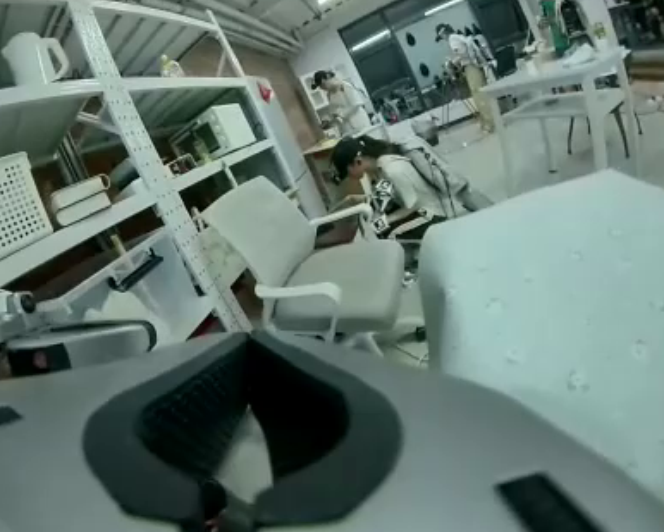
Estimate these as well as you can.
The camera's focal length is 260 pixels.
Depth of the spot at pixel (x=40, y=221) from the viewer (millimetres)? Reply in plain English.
340 mm, roughly.
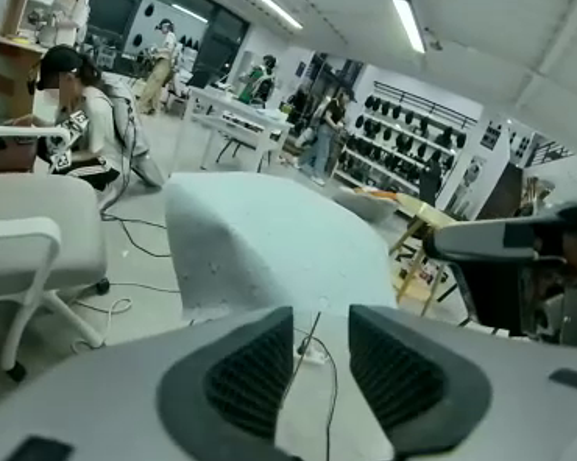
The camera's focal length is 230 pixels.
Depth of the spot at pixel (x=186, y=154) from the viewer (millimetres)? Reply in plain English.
2495 mm, roughly.
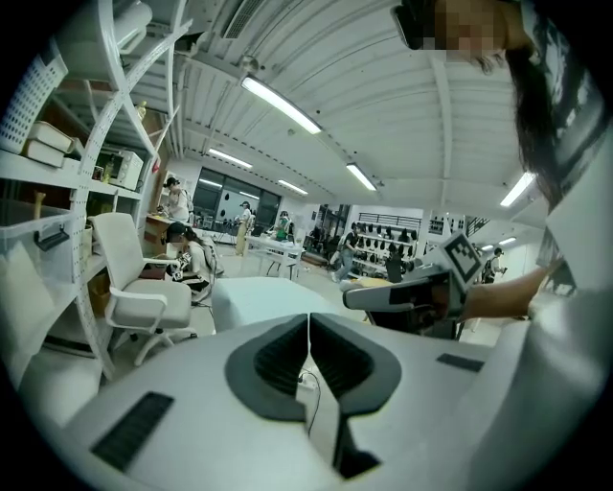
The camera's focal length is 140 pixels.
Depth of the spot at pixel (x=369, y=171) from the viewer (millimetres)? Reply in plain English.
3139 mm, roughly.
